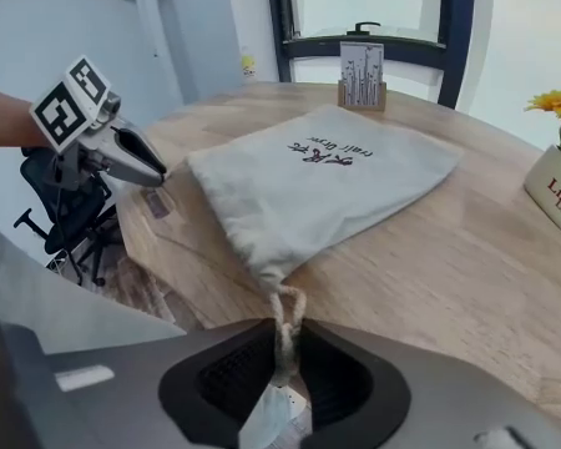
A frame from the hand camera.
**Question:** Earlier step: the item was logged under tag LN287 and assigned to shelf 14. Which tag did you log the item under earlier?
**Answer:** I logged the item under tag LN287.

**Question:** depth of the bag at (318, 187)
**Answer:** 173 millimetres.

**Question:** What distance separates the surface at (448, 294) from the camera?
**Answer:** 96 millimetres.

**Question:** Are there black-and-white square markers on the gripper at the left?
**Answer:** Yes, it has black-and-white square markers on it.

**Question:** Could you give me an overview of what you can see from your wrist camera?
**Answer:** A pale drawstring bag with dark printing lies on a wooden table, and its cord is held between the black fingers in the foreground. Another gripper with black-and-white square markers is at the left, near the edge of the bag. Further back are a small card holder, a window frame and an office chair, with yellow-orange petals and a white pot at the right.

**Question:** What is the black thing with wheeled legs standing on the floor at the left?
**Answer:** An office chair

